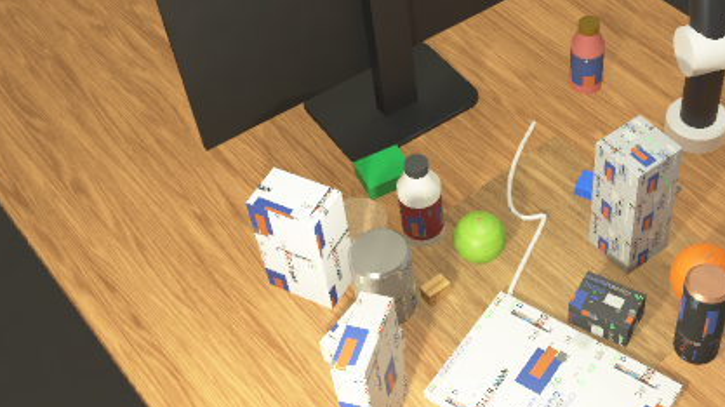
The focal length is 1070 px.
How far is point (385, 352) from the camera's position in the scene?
112.3 cm

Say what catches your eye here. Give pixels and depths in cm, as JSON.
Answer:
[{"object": "box", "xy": [633, 193], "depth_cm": 120.9}]

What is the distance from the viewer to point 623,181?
47.83 inches

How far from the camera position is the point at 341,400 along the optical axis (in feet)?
3.690

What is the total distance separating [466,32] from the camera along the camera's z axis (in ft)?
5.414

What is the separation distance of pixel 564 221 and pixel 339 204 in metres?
0.318

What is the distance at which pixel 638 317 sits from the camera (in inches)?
49.74

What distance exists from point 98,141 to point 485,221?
0.603 m

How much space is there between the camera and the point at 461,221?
134.0cm

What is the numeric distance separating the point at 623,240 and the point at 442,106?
0.372 metres

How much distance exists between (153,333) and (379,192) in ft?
1.122

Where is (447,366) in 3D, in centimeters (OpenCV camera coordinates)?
(10.1, 19.1, 126.1)

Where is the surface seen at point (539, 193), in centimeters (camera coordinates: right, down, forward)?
(23.9, -1.3, 142.5)

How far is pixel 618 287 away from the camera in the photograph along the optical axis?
4.147 feet

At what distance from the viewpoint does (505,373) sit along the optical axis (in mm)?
1246
